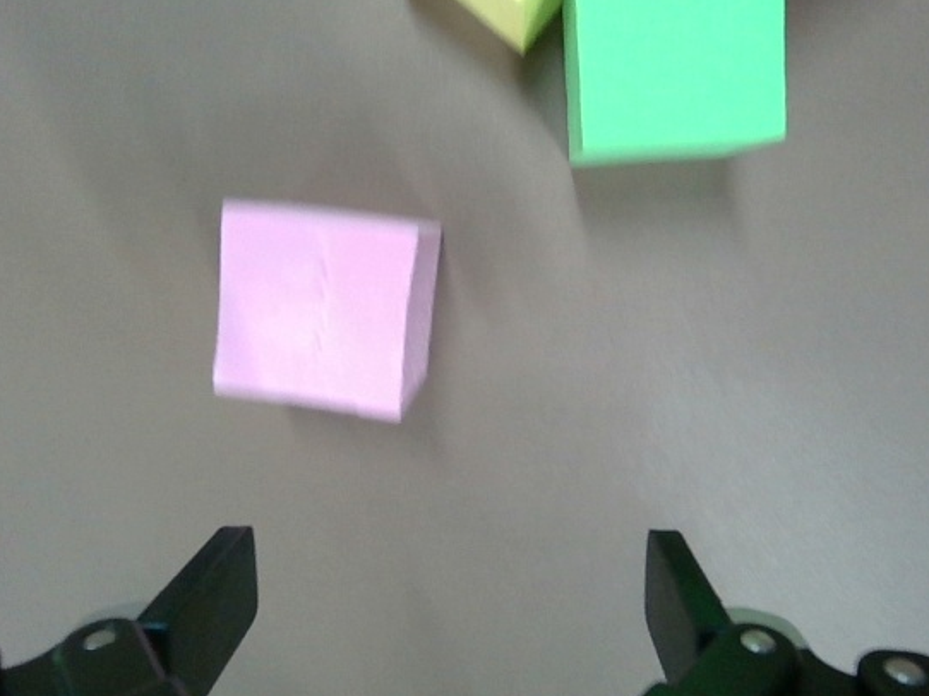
> If a scanner read this picture from top to bottom, which of the cube at pixel x=676, y=7 or the pink block at pixel x=324, y=287 would get scanned last?
the pink block
> With left and right reversed by mistake, which of the cube at pixel x=676, y=7 or the pink block at pixel x=324, y=287 would be picked as 'the one on the right'?
the pink block
> To guard the cube at pixel x=676, y=7 against a sideways collision with the pink block at pixel x=324, y=287, on which side of the cube at pixel x=676, y=7 should a bumper go, right or left?
left
